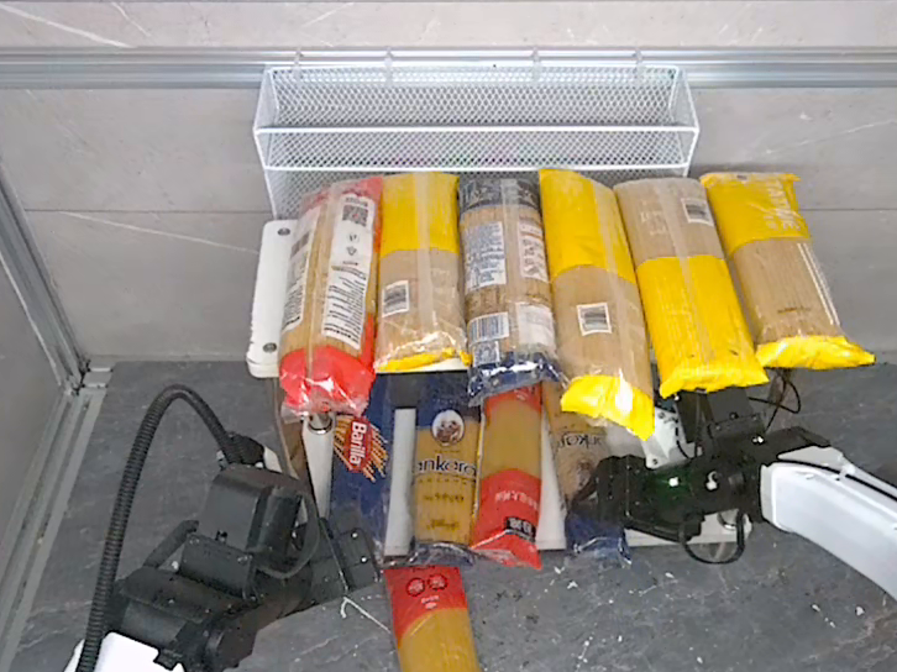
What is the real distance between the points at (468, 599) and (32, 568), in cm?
51.0
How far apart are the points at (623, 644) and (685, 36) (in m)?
0.640
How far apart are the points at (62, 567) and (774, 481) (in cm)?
78.5
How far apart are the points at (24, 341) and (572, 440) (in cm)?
72.9
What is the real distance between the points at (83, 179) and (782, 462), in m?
0.840
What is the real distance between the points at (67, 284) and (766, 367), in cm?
88.8
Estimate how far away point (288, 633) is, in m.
0.974
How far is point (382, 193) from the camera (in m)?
0.861
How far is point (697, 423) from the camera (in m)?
0.797
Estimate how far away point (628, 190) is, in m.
0.866
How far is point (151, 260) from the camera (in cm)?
112.4
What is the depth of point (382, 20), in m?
0.907
